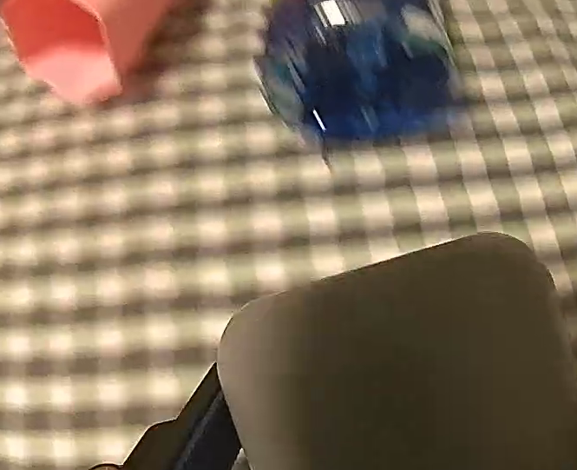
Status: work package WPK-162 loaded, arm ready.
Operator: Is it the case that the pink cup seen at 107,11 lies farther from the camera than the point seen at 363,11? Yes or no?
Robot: Yes
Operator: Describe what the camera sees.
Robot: The view looks down at a surface covered with a checked cloth in dark and pale tones. A pink open-ended object and a shiny, see-through blue object sit near the top, while a rounded grey part of the gripper fills much of the bottom right. The picture is a little blurry.
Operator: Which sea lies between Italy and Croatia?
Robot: The Adriatic Sea
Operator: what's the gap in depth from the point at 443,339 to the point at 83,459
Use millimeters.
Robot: 76 mm
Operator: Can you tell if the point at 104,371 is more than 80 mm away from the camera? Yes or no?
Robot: Yes
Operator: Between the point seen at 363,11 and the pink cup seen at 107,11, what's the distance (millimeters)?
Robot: 102 mm
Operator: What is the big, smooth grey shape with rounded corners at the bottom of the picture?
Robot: It looks like part of the gripper, probably one of its fingers.
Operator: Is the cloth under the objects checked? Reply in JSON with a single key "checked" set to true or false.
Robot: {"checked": true}
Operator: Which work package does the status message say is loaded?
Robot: The loaded work package is WPK-162.
